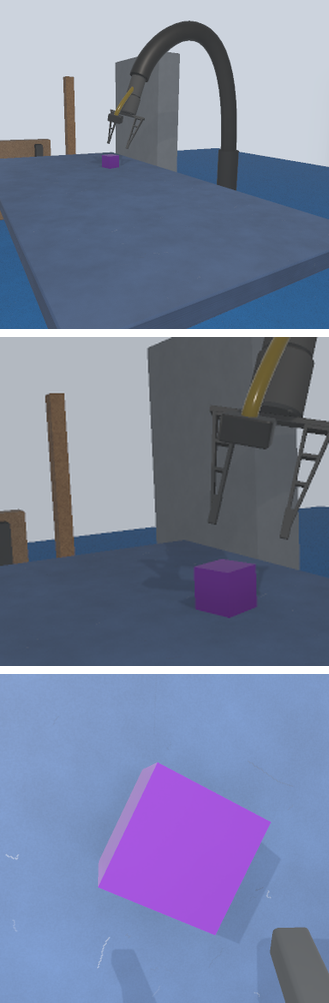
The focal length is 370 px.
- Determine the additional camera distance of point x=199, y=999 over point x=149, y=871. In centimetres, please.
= 5.3
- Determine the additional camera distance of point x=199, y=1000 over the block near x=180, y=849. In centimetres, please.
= 5.2
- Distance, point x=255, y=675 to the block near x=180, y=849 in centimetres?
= 8.5
